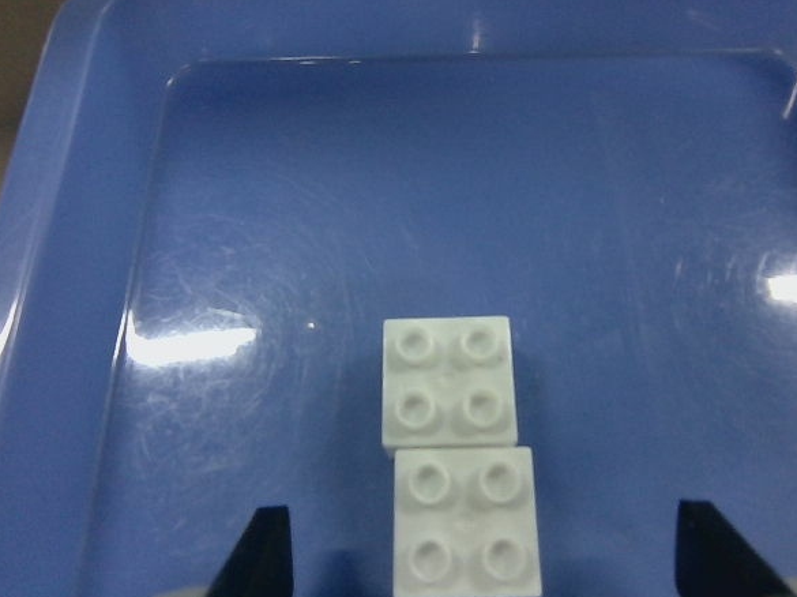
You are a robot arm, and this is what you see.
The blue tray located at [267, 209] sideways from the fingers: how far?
left by 6.3 cm
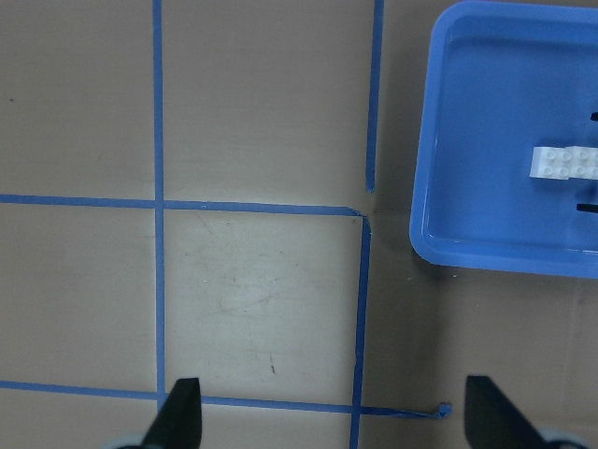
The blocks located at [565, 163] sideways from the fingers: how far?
right by 26.1 cm
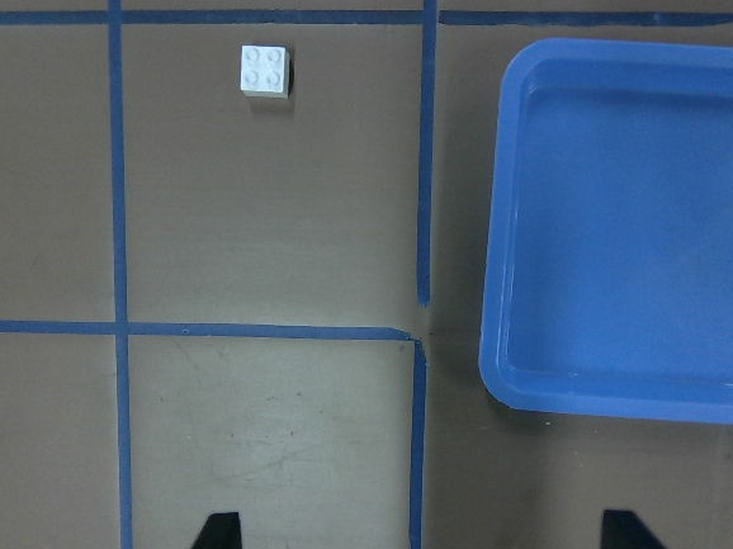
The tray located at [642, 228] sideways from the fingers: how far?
right by 18.7 cm
